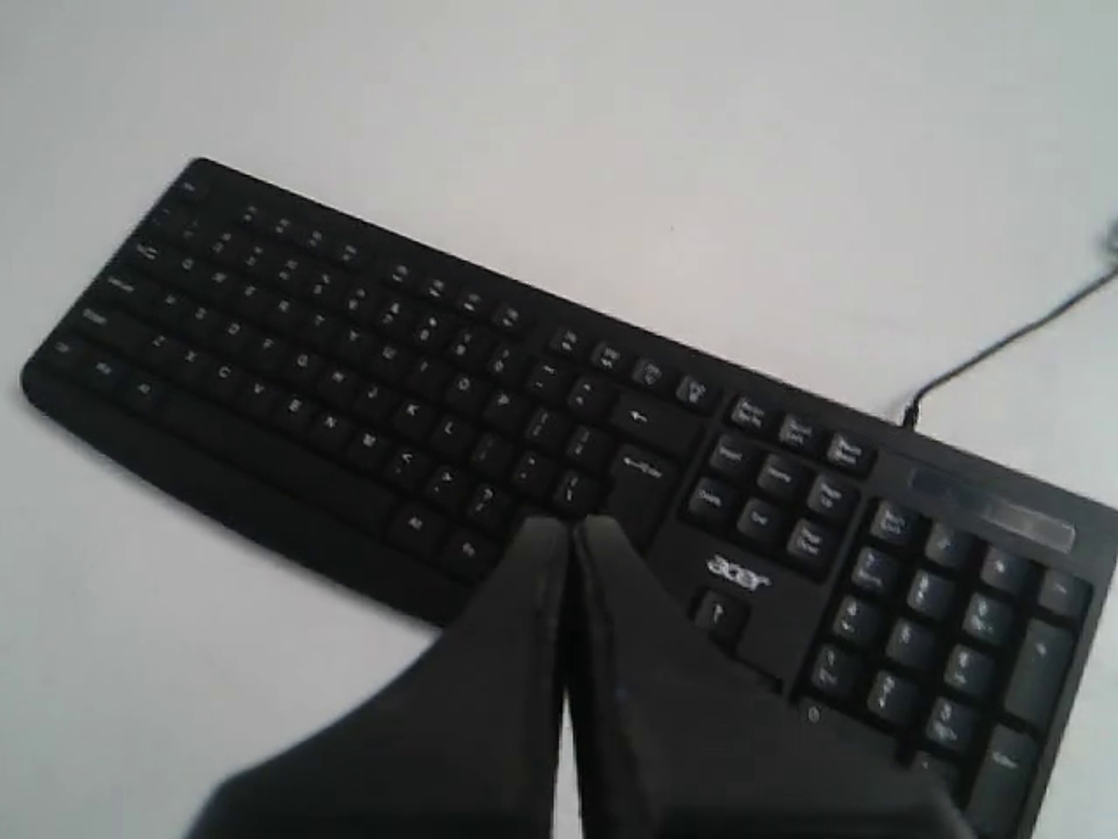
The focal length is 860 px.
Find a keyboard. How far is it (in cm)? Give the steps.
Position in the image: (346, 392)
Edges: (79, 297), (1076, 684)
Span in pixels = sqrt((1076 - 79)**2 + (684 - 297)**2) = 1069 px
Real span ~ 43.7 cm
Distance = focal length * real span / span in pixels = 860 * 43.7 / 1069 = 35.2 cm
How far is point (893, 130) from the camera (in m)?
0.430
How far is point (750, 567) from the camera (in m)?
0.319
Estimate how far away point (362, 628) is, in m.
0.340
